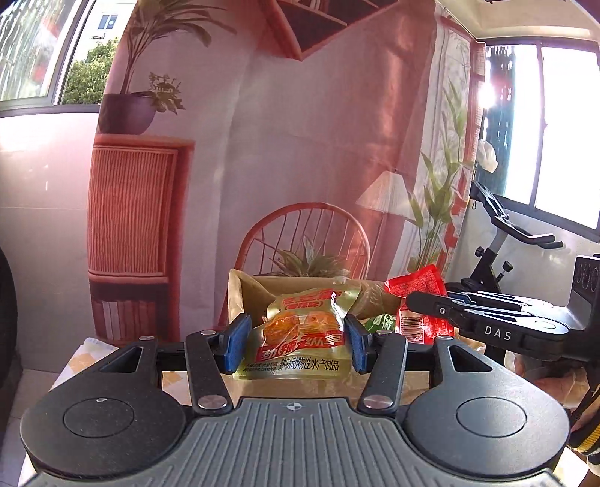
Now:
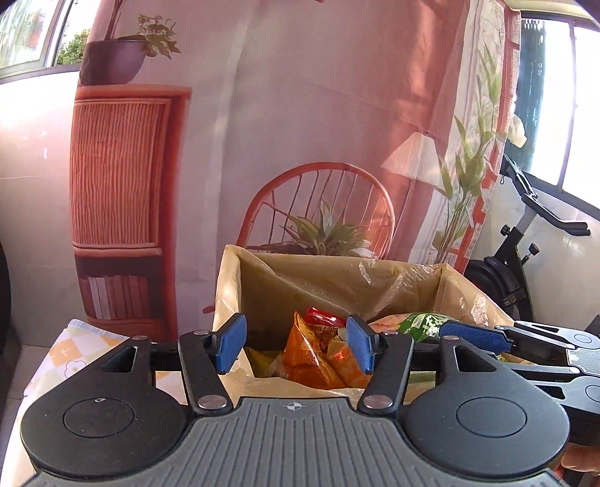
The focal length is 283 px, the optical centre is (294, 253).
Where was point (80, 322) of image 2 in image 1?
[95, 340]
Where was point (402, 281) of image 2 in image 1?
[370, 296]
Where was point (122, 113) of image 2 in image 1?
[136, 160]
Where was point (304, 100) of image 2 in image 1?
[287, 150]
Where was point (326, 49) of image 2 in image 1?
[306, 103]
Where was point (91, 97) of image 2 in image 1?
[109, 143]
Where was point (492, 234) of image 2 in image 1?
[468, 257]
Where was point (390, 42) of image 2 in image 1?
[361, 92]
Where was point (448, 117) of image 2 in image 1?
[415, 154]
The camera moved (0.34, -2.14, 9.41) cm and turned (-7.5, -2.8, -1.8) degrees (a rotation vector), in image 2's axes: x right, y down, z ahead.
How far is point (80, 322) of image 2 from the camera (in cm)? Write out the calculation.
In image 1: (95, 340)
Lens distortion: too large to triangulate
Depth ~ 39.2 cm
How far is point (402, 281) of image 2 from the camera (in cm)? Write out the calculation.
In image 1: (370, 296)
Lens distortion: too large to triangulate
Depth ~ 33.7 cm
